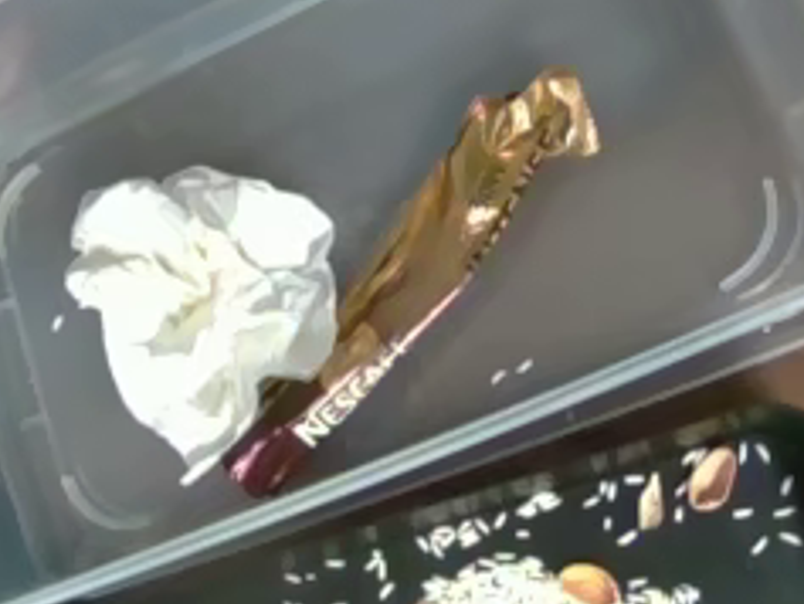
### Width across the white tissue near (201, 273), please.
Best guess: 8.4 cm.

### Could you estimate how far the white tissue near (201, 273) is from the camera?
35.5 cm or so.

